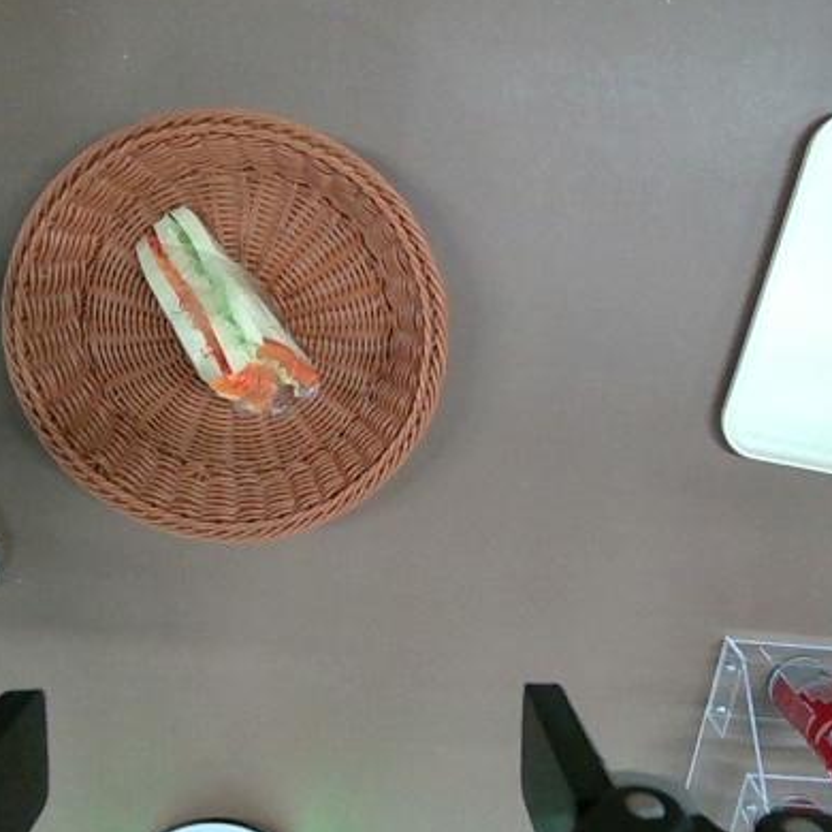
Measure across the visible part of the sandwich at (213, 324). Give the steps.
Real size ≈ 6.0 cm
Edges: (183, 347), (256, 292)
Apparent size = √((256 - 183)² + (347 - 292)²) = 91 px
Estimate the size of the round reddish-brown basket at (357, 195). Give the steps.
Real size ≈ 29.6 cm
Edges: (1, 326), (449, 326)
Apparent size = 449 - 1 = 448 px
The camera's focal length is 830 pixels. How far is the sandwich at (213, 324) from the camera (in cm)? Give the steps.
Distance from the camera = focal length × real size / apparent size = 830 × 6.0 / 91 = 54.7 cm
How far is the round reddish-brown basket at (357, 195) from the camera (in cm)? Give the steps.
Distance from the camera = focal length × real size / apparent size = 830 × 29.6 / 448 = 54.8 cm
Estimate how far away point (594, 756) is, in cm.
12.2
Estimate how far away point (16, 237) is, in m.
0.573
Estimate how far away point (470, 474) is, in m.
0.631
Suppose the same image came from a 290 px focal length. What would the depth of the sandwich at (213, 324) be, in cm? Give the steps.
Distance from the camera = focal length × real size / apparent size = 290 × 6.0 / 91 = 19.1 cm
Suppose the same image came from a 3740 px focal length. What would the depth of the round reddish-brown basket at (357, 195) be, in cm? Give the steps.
Distance from the camera = focal length × real size / apparent size = 3740 × 29.6 / 448 = 247.1 cm
